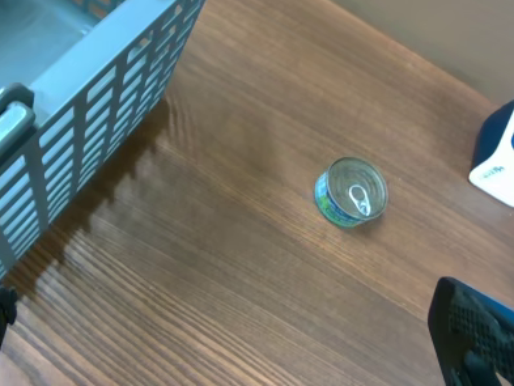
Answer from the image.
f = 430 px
How wide is the can at (351,187) from the gripper's point of view? Round it.

3 inches

Work out how far the can at (351,187) is from the camera's viewpoint. Round it.

19 inches

